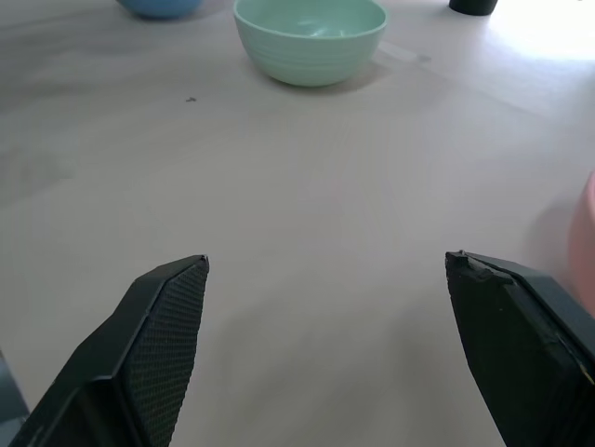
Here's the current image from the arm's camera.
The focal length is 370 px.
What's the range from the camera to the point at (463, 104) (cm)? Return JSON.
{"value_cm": 31.2}
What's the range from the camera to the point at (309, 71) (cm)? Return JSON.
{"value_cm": 29.7}
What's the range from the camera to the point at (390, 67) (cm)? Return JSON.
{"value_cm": 35.3}
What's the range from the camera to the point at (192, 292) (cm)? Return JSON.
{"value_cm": 8.9}
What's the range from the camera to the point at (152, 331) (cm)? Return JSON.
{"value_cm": 6.6}
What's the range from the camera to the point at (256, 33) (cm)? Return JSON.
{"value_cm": 27.6}
